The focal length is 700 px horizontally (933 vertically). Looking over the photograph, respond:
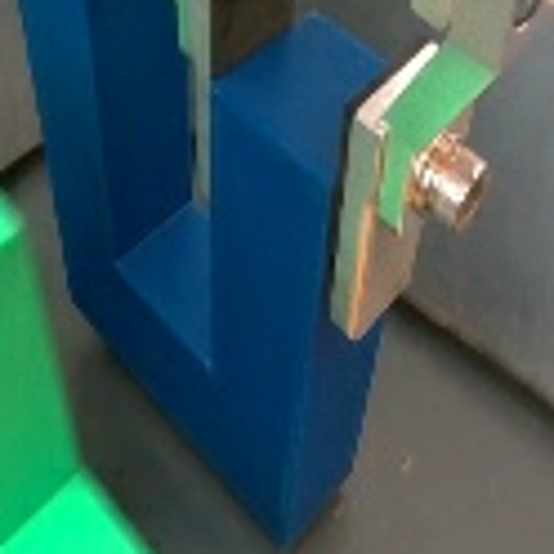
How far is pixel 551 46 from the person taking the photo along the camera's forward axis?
23.4 centimetres

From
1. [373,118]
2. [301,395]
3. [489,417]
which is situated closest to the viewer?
[373,118]

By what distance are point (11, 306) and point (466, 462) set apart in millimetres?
147

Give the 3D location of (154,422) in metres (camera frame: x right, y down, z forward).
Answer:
(-0.040, 0.035, 0.222)

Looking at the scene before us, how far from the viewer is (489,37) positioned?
0.112 m

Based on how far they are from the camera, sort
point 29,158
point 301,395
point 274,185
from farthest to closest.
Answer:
point 29,158, point 301,395, point 274,185

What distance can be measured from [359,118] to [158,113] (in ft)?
0.314

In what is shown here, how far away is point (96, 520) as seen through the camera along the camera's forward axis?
0.151 metres

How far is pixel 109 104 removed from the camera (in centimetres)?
19.0

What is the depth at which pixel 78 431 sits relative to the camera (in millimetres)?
219

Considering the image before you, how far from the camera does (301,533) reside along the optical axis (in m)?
0.201

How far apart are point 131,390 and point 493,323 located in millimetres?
120

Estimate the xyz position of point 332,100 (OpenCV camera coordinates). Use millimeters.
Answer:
(11, -27, 148)

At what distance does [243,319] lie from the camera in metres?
0.174

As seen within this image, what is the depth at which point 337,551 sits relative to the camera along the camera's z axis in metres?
0.199

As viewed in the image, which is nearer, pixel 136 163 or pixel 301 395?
pixel 301 395

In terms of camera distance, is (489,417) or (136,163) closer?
(136,163)

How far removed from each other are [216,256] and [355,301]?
43 millimetres

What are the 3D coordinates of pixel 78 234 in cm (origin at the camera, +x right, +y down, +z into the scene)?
(-6.5, -1.0, 22.7)

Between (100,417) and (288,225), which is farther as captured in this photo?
(100,417)

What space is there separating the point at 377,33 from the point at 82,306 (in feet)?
0.421

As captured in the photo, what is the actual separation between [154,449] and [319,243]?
0.325 feet

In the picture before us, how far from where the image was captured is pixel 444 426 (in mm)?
225
